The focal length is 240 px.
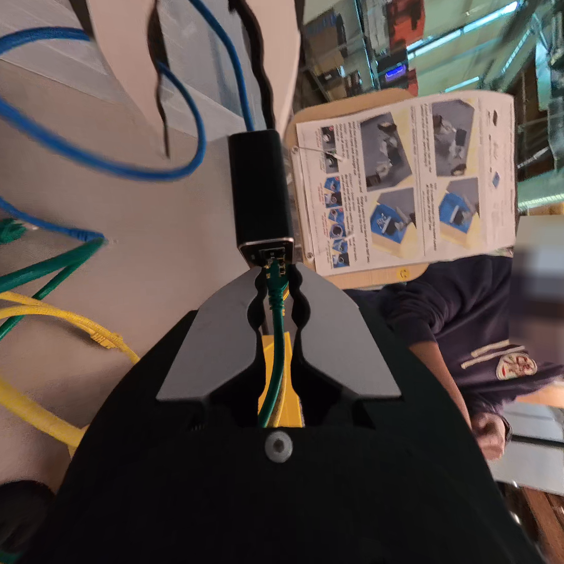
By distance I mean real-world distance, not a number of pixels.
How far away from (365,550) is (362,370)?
0.126ft

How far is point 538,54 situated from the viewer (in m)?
2.956

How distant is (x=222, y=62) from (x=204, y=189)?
29.7 centimetres

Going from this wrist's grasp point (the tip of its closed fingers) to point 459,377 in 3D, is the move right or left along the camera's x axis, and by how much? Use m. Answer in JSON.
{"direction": "right", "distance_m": 0.469}

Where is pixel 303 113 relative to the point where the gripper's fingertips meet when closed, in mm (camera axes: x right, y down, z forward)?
(40, -300, 285)

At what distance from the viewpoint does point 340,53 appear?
9.433 feet

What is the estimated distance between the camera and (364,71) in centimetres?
369.4

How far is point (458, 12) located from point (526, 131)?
7.404ft

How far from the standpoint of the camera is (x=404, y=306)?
1.889ft

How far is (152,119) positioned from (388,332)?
159mm

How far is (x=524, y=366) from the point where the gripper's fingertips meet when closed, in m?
0.789

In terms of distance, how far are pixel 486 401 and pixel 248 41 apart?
86.3 centimetres

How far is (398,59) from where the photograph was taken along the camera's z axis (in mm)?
3285

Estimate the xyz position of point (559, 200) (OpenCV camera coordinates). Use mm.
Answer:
(3662, -1079, 3120)

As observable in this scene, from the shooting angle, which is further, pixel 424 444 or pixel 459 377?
pixel 459 377

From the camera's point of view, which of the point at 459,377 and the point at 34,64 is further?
the point at 459,377

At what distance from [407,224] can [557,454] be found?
588.1 centimetres

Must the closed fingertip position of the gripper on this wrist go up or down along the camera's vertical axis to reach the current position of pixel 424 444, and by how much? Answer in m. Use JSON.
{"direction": "down", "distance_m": 0.044}

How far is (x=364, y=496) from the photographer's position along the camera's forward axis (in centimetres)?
4.3

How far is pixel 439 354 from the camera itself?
0.518 meters

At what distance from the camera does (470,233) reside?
0.434 meters

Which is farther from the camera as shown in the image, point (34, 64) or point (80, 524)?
point (34, 64)

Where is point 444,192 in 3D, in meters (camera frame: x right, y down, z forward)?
(0.290, -0.159, 0.423)

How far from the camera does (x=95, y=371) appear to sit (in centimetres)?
25.4

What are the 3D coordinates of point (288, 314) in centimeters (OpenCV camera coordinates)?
(1.7, 8.5, 61.4)

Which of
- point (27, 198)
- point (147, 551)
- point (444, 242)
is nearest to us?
point (147, 551)

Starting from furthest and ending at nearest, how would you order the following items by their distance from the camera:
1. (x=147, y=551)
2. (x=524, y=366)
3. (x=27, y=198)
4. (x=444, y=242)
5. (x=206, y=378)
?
(x=524, y=366)
(x=444, y=242)
(x=27, y=198)
(x=206, y=378)
(x=147, y=551)
